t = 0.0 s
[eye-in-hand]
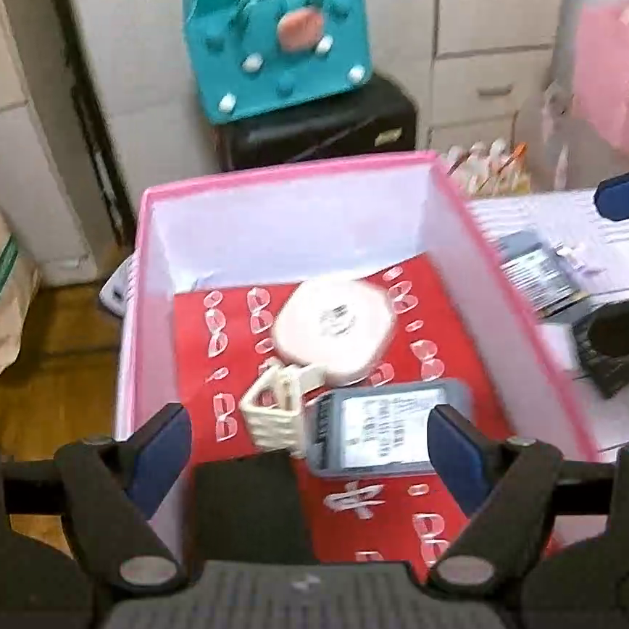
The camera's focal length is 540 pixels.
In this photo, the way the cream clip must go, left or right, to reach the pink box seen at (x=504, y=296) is right.
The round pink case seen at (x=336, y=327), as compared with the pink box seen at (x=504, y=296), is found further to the left in the image.
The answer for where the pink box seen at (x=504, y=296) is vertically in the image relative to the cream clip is up.
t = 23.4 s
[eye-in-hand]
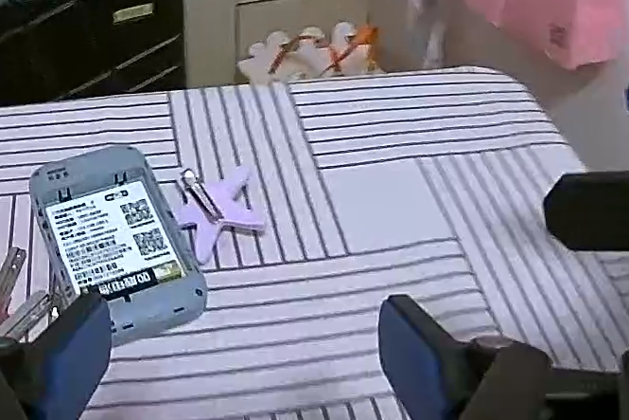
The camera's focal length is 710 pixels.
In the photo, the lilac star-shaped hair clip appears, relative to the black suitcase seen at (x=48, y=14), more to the right.
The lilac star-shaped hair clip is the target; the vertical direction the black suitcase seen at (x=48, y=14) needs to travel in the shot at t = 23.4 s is down.
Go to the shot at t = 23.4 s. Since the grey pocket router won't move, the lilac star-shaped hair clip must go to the left in the image to meet it.
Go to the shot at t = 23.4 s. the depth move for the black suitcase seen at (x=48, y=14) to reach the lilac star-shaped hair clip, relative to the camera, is closer
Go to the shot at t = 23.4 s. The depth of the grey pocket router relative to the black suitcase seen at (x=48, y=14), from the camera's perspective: closer.
